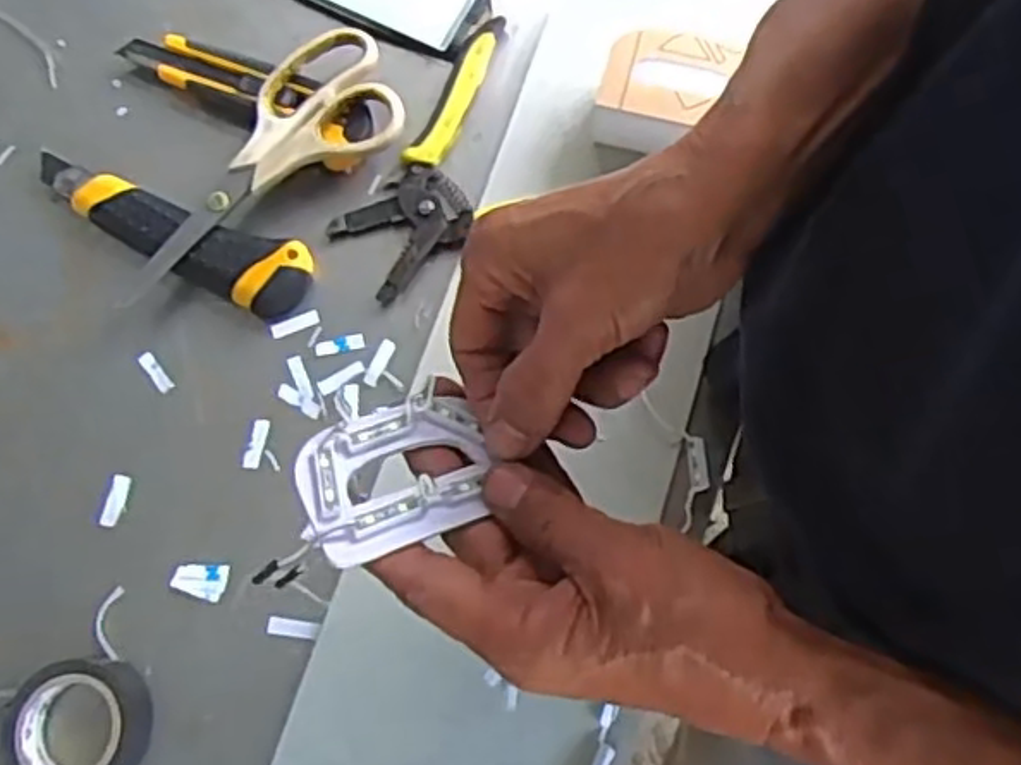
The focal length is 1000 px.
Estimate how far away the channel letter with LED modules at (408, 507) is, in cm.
35.7
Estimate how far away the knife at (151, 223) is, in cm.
53.4
